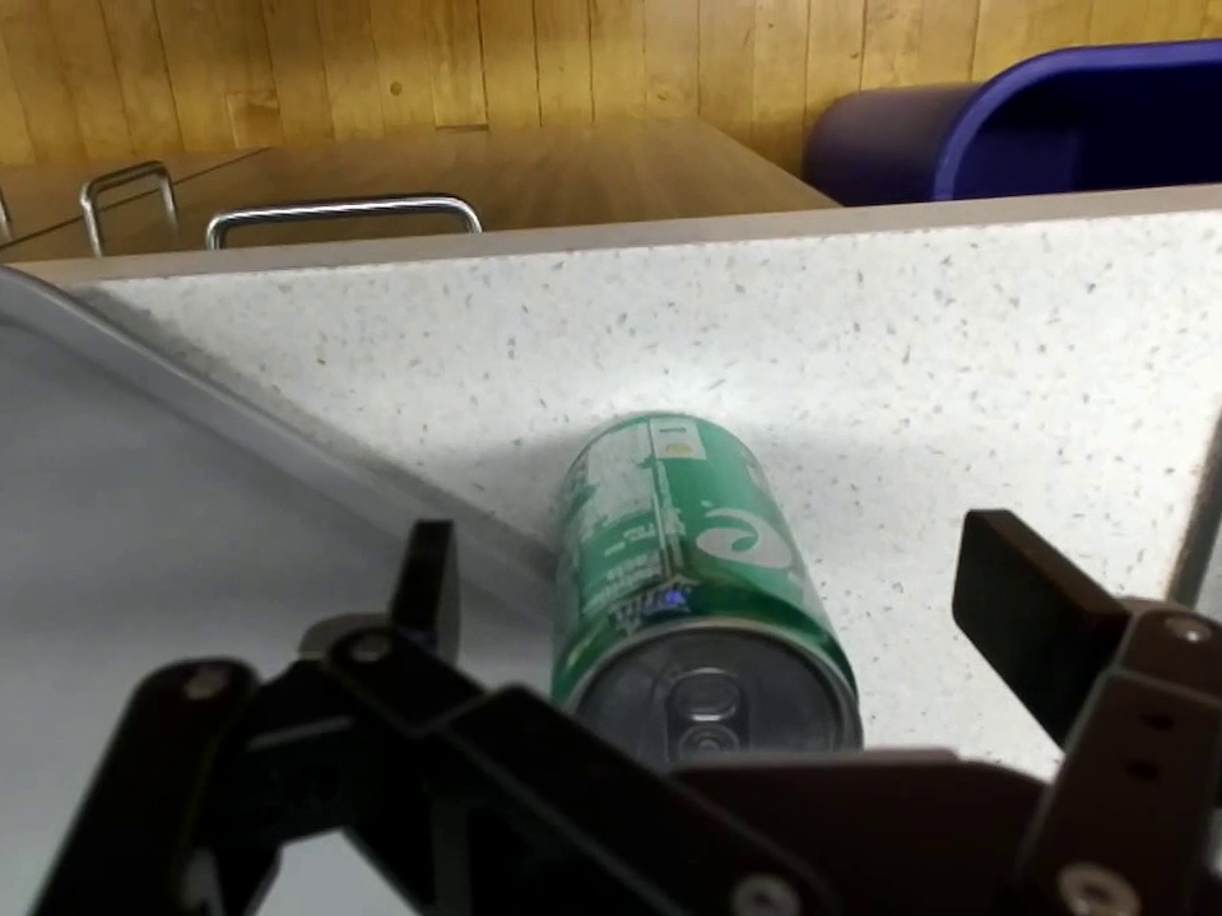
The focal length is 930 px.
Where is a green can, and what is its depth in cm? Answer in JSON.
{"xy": [704, 672], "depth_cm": 16.1}
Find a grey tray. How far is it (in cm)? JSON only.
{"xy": [23, 522], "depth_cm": 26.8}
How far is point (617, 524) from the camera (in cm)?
19.6
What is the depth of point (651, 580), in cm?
17.1
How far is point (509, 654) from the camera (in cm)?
28.1
